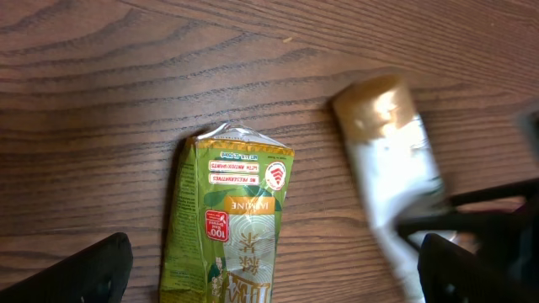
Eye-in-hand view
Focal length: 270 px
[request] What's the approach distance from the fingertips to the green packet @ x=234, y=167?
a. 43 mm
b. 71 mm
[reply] a.
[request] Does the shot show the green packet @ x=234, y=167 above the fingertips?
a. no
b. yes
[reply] b.
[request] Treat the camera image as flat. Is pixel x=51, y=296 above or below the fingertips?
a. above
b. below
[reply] b.
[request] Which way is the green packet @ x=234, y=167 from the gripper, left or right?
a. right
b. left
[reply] b.
